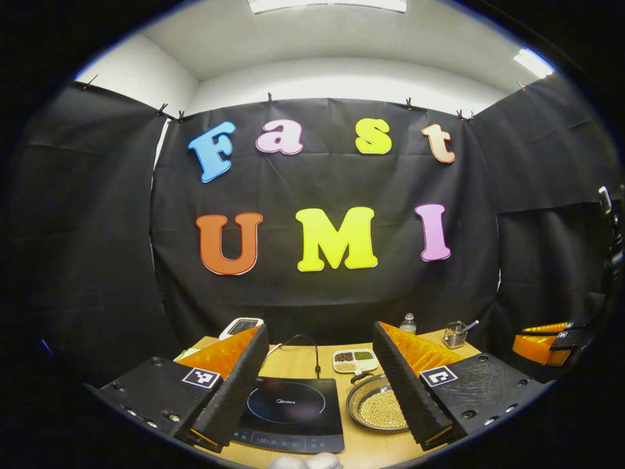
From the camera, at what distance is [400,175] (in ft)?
2.787

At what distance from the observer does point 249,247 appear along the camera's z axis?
0.830 m

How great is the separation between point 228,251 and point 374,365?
0.744 m

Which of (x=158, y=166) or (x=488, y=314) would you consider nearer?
(x=488, y=314)

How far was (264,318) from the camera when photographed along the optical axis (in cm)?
79.4

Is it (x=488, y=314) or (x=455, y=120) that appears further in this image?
(x=455, y=120)

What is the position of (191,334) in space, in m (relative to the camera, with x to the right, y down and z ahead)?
(-0.604, 0.548, 0.783)

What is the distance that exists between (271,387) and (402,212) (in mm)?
882

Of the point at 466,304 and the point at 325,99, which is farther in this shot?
the point at 325,99

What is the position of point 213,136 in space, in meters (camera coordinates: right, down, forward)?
(-0.513, -0.566, 0.868)

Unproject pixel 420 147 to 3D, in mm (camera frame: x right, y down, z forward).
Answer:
(524, -489, 840)

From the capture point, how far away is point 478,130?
0.716m

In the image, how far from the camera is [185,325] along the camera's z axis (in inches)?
30.89

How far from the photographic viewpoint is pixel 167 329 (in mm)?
725

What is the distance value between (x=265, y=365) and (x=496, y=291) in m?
1.101

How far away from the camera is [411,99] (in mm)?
905

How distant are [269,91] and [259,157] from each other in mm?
580

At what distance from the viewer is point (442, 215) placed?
813 mm

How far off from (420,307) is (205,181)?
3.885ft

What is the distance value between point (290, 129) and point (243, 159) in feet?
0.903

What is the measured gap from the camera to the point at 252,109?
2.865 ft
